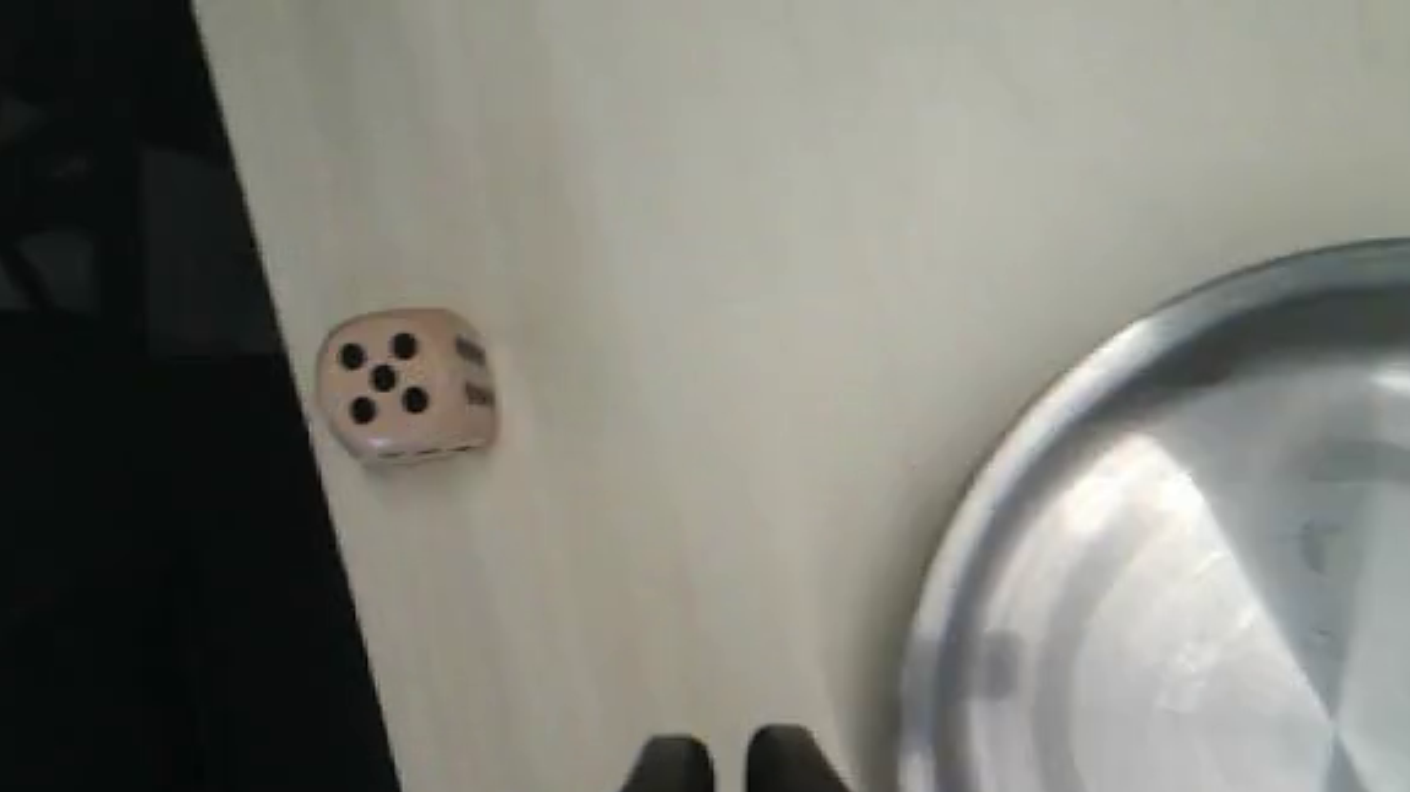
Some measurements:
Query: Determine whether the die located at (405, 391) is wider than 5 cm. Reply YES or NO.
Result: NO
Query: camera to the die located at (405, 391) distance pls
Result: Depth: 250 mm.
